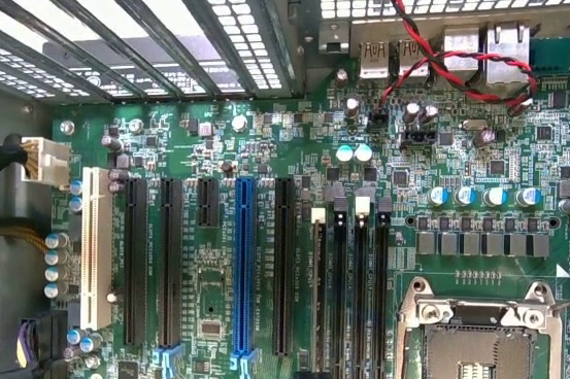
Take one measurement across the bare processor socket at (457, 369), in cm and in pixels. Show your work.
Actual span ≈ 7.7 cm
Endpoints: (396, 367), (561, 373)
Apparent span = √((561 - 396)² + (373 - 367)²) = 165 px
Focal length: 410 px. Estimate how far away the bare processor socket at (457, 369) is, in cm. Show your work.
Distance from the camera = focal length × actual span / apparent span = 410 × 7.7 / 165 = 19.1 cm
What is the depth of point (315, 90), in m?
0.211
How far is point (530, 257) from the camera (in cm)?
19.5
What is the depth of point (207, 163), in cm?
21.9
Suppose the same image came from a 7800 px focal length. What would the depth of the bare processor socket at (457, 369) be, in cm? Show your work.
Distance from the camera = focal length × actual span / apparent span = 7800 × 7.7 / 165 = 364.0 cm
